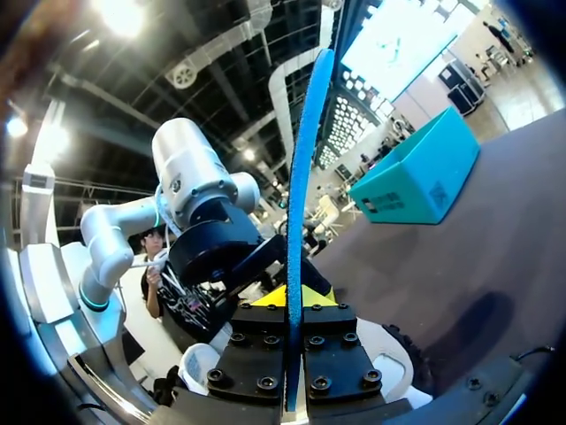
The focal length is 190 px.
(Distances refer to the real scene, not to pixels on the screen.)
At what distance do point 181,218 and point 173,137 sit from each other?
12.7cm

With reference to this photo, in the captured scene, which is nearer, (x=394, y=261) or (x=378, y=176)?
(x=394, y=261)

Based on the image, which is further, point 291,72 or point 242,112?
point 242,112

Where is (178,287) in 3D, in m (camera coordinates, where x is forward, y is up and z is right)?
(1.013, -0.468, -0.790)

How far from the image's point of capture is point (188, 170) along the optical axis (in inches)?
7.76

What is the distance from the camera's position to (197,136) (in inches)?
9.11

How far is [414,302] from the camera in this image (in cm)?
19.2

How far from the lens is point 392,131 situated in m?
5.301

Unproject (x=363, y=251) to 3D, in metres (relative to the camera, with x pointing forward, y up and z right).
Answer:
(0.481, -0.091, 0.187)

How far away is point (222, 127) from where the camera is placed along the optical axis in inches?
210.00

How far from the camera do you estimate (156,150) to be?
0.716 feet

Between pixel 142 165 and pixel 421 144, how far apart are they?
19.659 ft

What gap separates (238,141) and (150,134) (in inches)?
126.69

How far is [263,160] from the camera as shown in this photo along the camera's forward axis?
290.25 inches

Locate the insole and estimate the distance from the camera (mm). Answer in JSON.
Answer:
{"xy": [304, 176], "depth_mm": 72}

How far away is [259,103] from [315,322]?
6704 millimetres

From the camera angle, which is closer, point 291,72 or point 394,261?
point 394,261

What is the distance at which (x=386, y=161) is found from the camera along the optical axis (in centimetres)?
63.3
